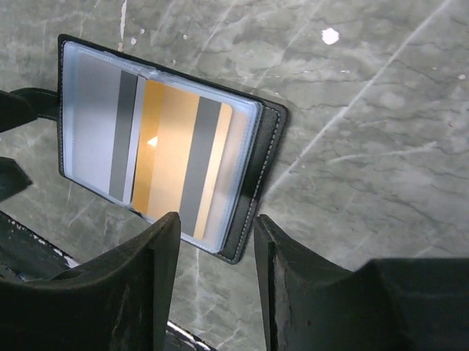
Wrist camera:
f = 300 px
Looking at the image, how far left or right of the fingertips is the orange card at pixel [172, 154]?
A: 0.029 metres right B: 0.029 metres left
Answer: B
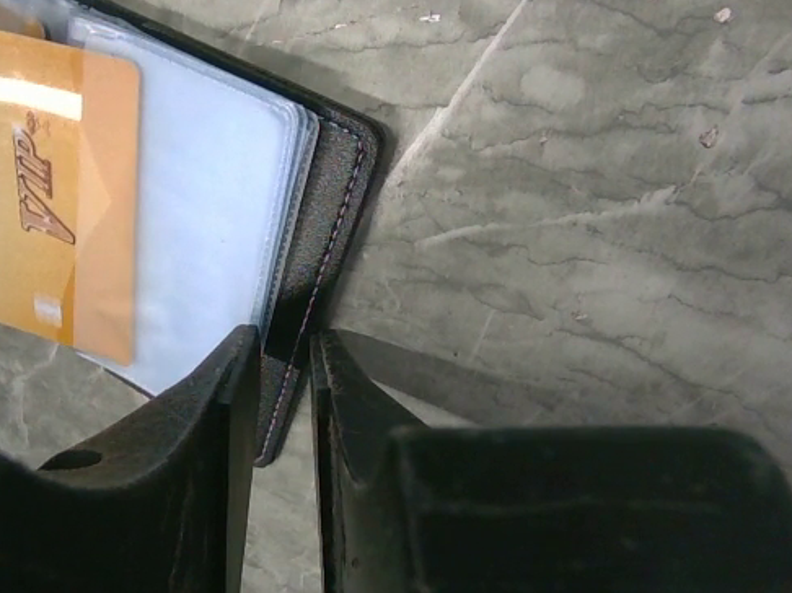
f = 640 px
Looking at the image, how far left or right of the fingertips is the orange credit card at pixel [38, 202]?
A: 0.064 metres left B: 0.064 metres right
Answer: A
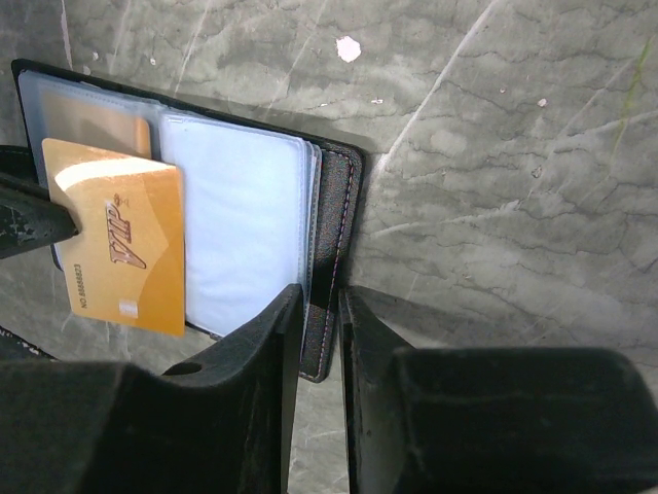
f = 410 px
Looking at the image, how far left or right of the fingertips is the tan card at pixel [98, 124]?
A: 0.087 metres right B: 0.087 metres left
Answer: B
